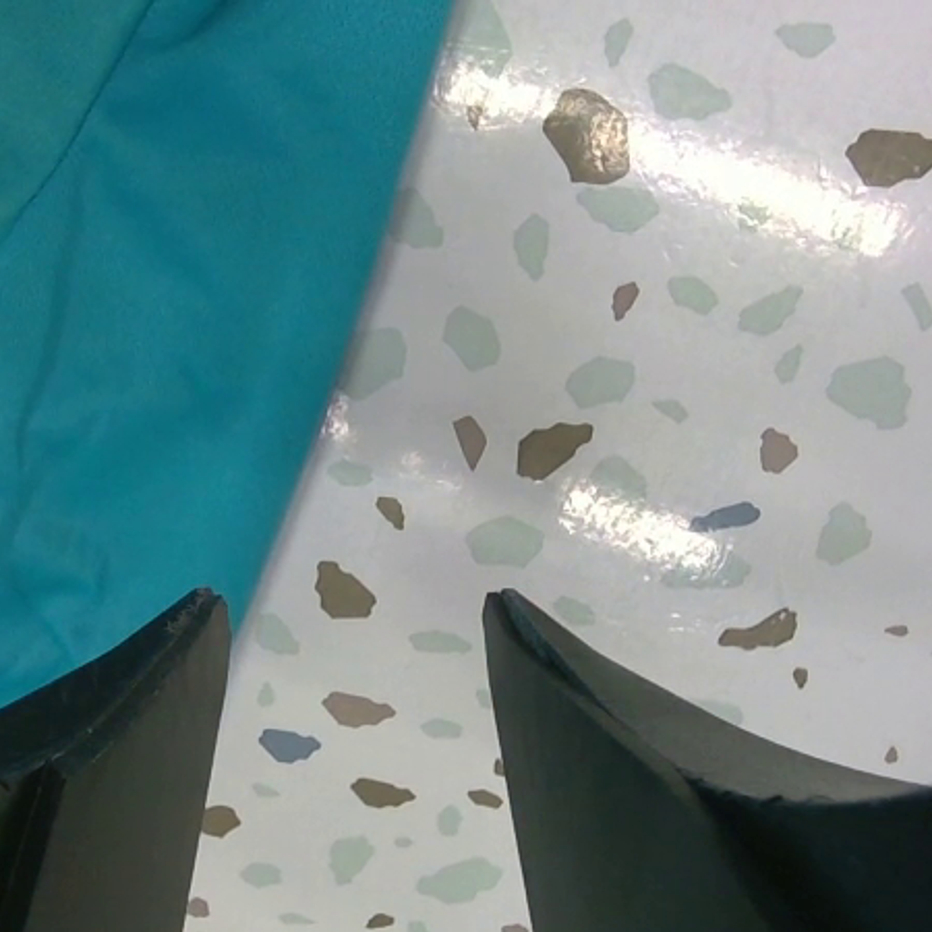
Looking at this frame, how far are the fingertips from the teal t-shirt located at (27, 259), in centimetres? No need to be exact.
That's about 12 centimetres.
